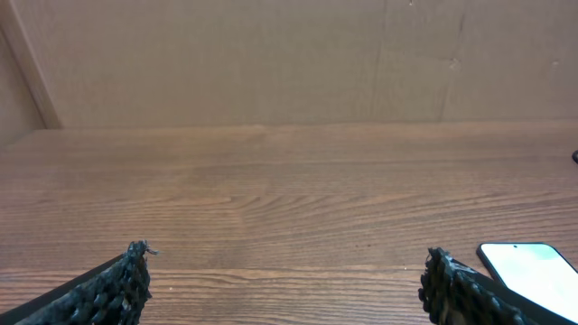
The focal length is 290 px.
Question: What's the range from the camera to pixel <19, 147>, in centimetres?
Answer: 55.8 cm

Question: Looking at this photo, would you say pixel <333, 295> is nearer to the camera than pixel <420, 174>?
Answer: yes

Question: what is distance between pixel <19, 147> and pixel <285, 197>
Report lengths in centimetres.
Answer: 54.2 cm

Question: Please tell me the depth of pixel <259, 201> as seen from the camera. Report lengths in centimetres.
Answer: 39.8 cm

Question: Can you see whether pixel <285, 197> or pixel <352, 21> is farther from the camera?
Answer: pixel <352, 21>

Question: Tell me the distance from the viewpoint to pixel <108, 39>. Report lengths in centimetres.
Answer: 54.8 cm

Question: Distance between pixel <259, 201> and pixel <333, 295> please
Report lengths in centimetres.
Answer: 16.6 cm

